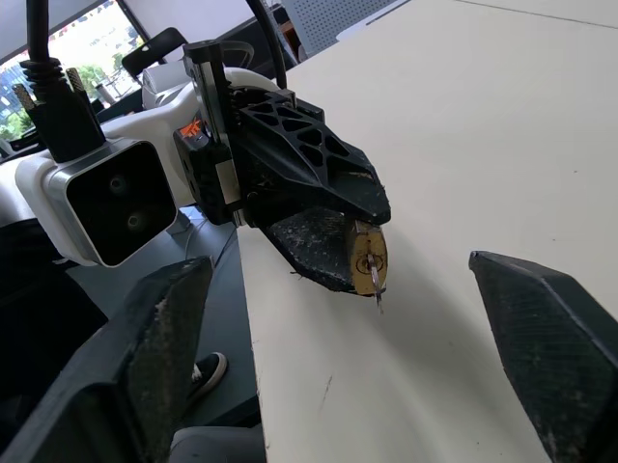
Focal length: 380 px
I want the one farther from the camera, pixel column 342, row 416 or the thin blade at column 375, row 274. Pixel column 342, row 416.
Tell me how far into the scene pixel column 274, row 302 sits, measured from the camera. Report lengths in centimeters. 27.4 cm.
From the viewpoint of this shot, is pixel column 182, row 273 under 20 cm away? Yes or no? Yes.
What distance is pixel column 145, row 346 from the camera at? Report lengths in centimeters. 6.2 cm.
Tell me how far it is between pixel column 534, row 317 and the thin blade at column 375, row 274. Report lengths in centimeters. 4.6 cm.
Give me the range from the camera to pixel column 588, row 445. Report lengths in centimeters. 6.1 cm.
